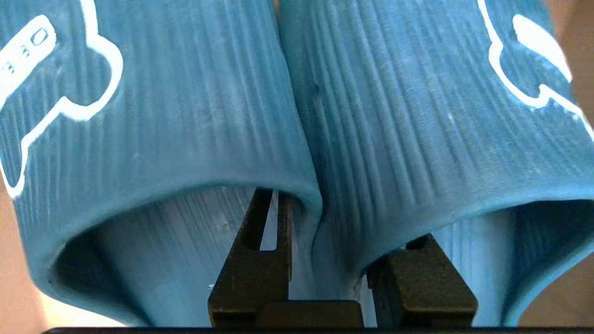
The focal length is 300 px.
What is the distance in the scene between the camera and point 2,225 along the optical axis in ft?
0.67
